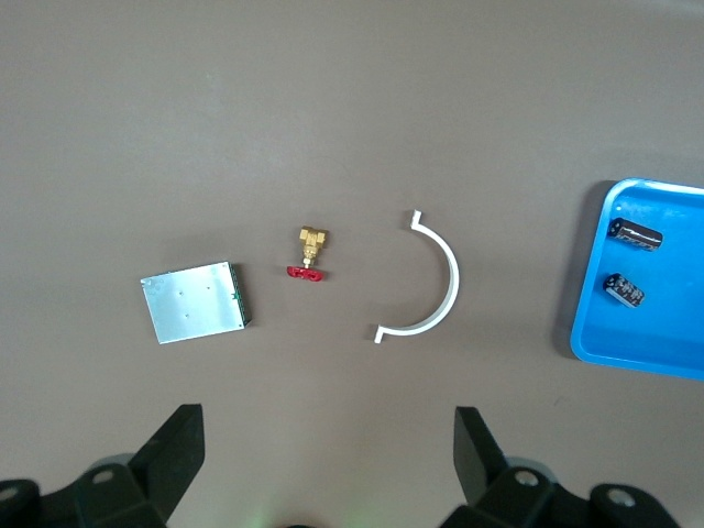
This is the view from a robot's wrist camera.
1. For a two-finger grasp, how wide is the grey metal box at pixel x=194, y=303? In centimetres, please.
13.3 centimetres
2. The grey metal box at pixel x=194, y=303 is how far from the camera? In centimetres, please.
60.0 centimetres
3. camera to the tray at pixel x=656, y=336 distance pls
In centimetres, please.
62.5 centimetres
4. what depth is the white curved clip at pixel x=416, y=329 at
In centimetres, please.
61.3 centimetres
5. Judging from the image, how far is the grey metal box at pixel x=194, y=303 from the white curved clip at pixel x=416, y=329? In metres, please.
0.318 metres
